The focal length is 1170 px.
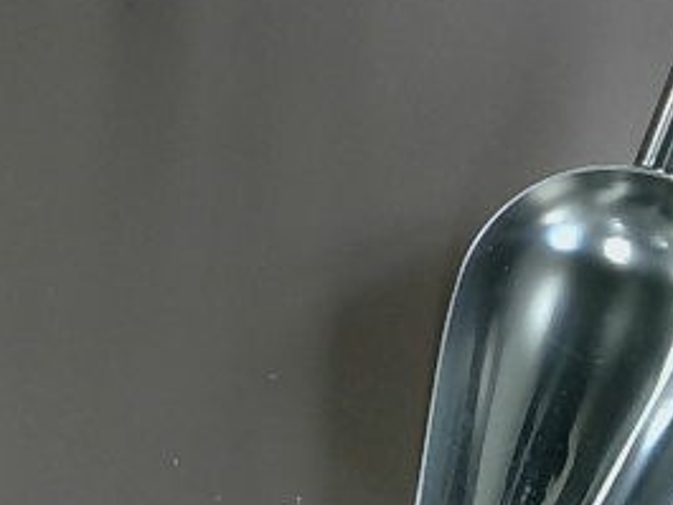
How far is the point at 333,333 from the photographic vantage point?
39.6cm

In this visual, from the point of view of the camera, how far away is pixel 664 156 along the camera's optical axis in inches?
13.81

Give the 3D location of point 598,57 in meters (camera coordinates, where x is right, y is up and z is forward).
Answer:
(0.089, 0.067, 0.400)

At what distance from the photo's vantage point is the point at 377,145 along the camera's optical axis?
0.402 metres

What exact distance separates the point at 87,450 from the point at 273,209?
102 mm

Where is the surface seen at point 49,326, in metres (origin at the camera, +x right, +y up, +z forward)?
(-0.097, -0.025, 0.403)

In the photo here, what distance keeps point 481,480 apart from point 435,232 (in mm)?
85

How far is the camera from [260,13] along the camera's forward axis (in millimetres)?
410

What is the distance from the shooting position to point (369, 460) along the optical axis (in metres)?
0.391

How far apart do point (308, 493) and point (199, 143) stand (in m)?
0.125

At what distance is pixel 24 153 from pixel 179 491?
0.127 metres

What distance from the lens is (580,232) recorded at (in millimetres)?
362

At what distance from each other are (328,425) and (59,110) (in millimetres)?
142

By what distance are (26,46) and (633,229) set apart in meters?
0.215

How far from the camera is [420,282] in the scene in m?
0.396

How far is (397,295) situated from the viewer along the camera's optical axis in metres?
0.396

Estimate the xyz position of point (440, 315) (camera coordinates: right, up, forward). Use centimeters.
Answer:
(3.5, -2.1, 39.5)

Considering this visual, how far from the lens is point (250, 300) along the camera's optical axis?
0.399m
